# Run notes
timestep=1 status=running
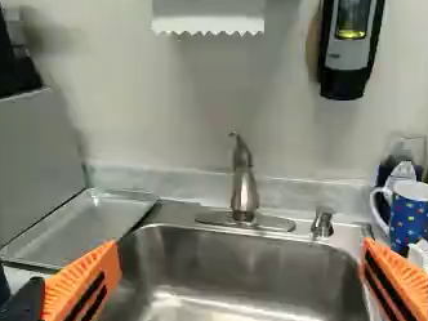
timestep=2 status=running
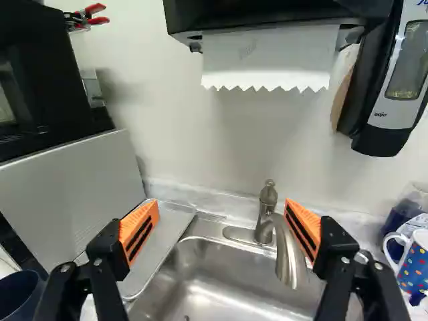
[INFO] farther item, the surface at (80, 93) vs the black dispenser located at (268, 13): The surface at (80, 93).
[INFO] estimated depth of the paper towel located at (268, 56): 24.2cm.
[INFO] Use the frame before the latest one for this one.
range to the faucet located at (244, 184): 53.9cm.
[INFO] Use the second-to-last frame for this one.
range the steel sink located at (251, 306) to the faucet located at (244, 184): 40.0cm.
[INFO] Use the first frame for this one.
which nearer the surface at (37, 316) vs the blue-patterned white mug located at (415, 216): The surface at (37, 316).
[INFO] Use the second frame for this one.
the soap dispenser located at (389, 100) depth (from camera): 29.0cm.
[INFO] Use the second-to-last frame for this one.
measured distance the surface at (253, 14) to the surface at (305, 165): 41.3cm.
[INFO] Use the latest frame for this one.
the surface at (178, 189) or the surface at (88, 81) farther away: The surface at (178, 189).
